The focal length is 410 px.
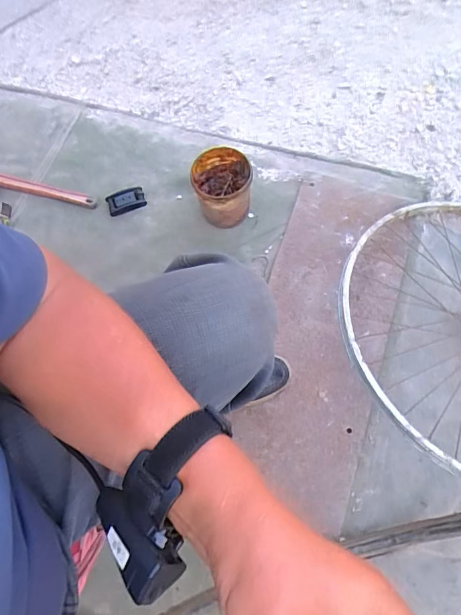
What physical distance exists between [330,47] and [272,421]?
918mm

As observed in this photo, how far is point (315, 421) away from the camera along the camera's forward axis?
781mm

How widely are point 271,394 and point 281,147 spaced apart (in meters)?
0.599

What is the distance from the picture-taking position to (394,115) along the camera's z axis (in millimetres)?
1001

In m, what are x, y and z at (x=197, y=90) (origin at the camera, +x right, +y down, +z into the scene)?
(-0.089, -0.584, 1.116)

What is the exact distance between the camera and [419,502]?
74.5 cm

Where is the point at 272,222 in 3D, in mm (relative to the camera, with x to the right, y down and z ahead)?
(93, -188, 920)

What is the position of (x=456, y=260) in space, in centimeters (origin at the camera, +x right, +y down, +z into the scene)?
(47.2, -9.9, 86.4)

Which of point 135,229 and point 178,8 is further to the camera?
point 178,8

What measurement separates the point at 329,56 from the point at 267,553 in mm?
1130

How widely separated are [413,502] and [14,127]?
125.6 centimetres

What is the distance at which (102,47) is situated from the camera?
4.049 ft

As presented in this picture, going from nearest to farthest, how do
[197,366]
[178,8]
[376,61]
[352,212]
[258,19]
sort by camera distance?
[197,366] → [352,212] → [376,61] → [258,19] → [178,8]

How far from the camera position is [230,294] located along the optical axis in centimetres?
34.4

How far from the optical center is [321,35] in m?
1.051

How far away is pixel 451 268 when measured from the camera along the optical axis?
2.833 feet

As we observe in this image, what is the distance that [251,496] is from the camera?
0.753 feet

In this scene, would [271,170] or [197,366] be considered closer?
[197,366]

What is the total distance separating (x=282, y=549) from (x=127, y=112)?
1.136 metres

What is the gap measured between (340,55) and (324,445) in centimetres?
91.6

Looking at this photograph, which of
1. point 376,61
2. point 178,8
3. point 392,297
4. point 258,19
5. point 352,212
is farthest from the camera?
point 178,8

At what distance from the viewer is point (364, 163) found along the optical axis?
3.153 ft
